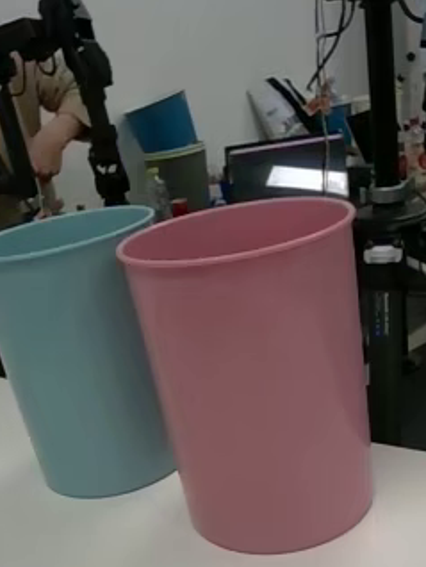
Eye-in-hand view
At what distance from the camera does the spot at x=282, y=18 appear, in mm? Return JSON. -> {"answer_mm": 2862}
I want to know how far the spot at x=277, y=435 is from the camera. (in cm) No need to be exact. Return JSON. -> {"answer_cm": 45}
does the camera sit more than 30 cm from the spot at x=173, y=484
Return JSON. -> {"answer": true}
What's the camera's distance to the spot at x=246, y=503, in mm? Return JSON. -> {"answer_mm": 470}
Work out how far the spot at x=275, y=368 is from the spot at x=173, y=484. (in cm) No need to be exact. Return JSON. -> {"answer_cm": 21}
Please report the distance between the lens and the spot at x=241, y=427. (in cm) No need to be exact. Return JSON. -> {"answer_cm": 45}
